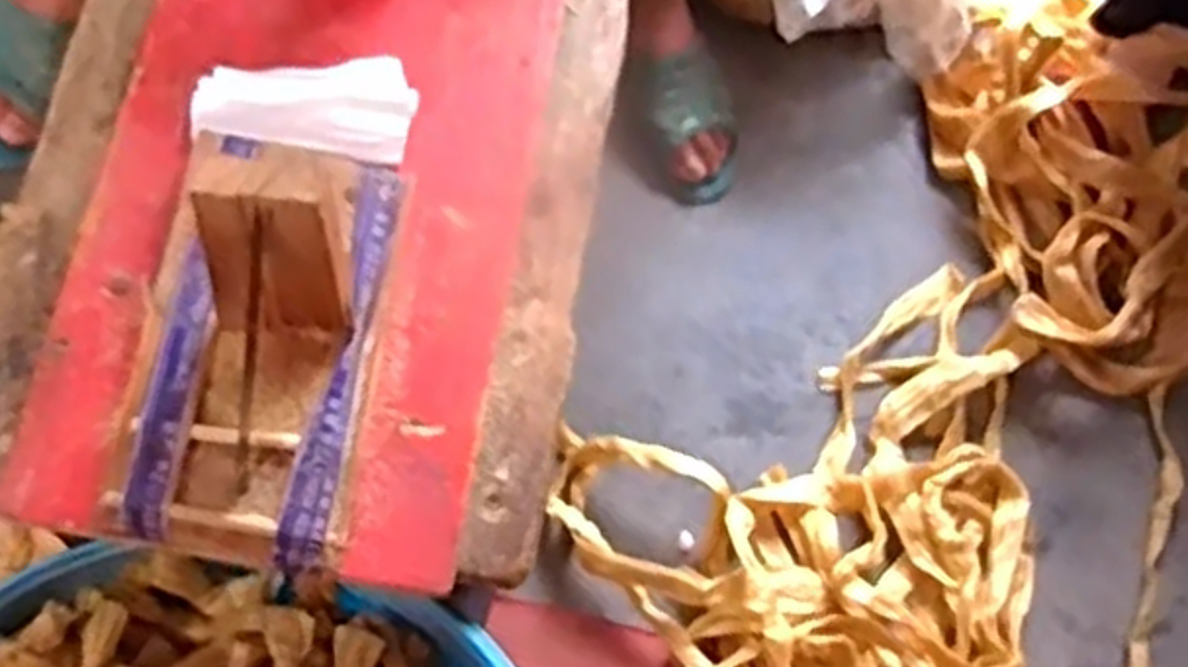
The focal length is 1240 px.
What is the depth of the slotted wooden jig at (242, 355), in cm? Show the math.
Endpoints: (297, 152), (216, 559)
Physical size ≈ 14.7 cm
Apparent size = √((297 - 216)² + (559 - 152)²) = 415 px
Distance from the camera = focal length × physical size / apparent size = 1240 × 14.7 / 415 = 43.9 cm
